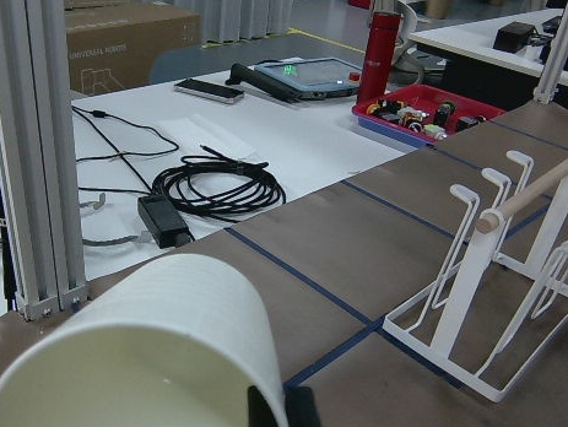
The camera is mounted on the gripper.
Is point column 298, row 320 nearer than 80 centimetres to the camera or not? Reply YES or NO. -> YES
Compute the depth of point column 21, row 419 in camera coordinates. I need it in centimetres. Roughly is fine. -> I'd say 16 centimetres.
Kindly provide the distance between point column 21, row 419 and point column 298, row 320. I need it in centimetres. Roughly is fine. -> Estimated: 47 centimetres.
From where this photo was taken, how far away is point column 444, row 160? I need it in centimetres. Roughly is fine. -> Around 102 centimetres.
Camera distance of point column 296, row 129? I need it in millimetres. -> Its depth is about 1253 millimetres.
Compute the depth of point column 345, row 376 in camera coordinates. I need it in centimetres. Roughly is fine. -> Point column 345, row 376 sits about 55 centimetres away.
